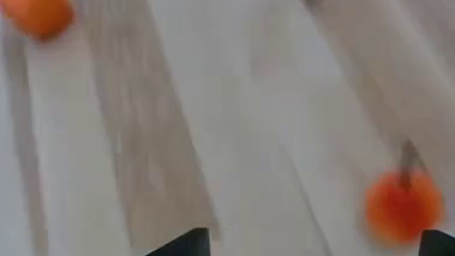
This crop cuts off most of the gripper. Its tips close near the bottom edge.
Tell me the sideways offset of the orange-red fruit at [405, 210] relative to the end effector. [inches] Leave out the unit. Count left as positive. -1.7
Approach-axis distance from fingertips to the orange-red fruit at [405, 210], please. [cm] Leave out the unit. 5.8
